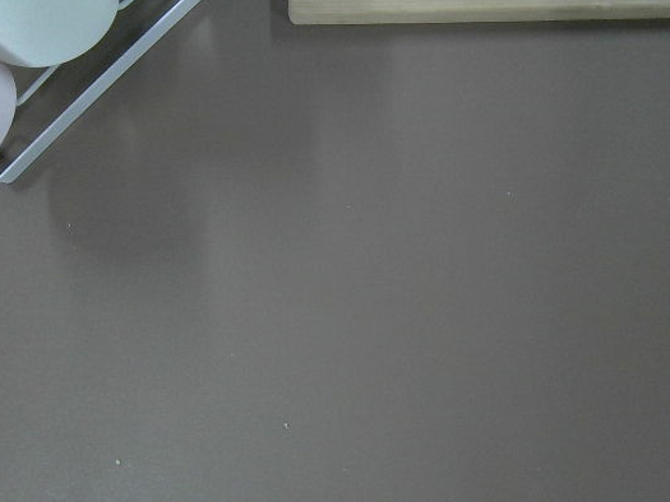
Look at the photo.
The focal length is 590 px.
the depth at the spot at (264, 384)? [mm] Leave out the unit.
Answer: 377
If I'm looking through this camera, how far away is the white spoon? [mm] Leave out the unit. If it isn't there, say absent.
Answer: absent
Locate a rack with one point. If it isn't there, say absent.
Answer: (88, 96)
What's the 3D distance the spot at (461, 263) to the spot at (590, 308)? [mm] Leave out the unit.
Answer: 85
